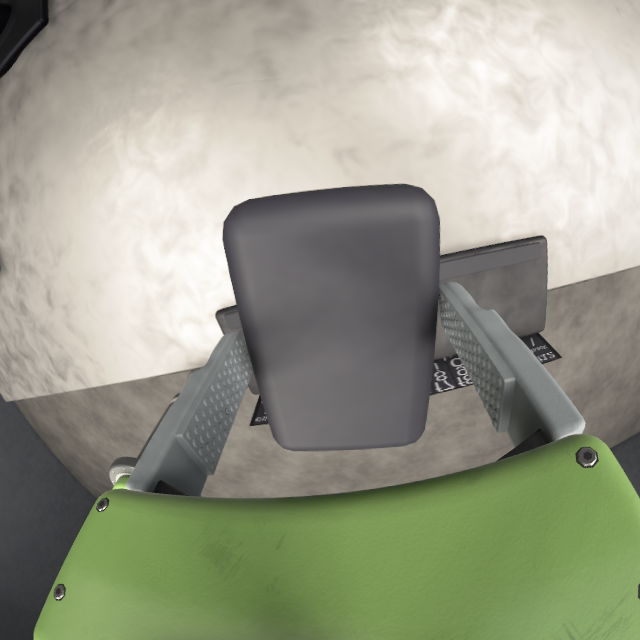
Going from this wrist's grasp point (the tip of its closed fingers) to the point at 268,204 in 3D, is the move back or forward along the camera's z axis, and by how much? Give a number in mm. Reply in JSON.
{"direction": "back", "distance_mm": 36}

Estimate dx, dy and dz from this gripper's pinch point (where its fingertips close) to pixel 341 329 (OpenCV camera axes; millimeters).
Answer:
(-1, 1, -21)

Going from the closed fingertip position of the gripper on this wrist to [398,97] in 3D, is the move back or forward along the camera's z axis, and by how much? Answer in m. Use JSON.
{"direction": "forward", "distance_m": 0.154}

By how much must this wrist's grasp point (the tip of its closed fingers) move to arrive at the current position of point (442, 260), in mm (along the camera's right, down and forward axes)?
(149, -80, 228)

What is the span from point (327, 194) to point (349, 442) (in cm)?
12.2

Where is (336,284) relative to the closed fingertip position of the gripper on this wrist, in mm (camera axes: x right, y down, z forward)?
(-3, -17, -29)

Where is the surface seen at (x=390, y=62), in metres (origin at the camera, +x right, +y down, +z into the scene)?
(0.086, -0.314, 0.278)

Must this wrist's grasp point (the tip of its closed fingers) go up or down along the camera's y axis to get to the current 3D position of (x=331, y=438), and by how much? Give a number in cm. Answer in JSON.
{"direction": "down", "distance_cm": 5.9}

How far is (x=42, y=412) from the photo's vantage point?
1854 millimetres

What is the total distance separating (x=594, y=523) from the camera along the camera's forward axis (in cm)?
2.3

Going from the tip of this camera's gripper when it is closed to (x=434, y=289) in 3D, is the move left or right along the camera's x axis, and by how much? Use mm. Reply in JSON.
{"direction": "right", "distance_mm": 37}

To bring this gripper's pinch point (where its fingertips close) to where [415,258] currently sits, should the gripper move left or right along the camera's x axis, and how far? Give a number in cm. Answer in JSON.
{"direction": "right", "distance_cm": 2.6}

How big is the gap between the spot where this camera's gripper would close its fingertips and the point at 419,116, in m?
0.321

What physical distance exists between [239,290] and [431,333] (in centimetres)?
8.3

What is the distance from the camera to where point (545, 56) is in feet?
0.769

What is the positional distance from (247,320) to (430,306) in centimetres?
7.6

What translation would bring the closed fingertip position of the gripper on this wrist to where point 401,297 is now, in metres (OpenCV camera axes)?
(0.022, -0.012, -0.029)

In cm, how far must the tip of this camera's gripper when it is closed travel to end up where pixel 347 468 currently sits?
180.9

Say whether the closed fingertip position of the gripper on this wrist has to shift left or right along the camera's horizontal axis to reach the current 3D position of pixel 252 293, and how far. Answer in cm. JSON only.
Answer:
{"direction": "left", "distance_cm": 3.6}

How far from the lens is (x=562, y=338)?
123.4cm
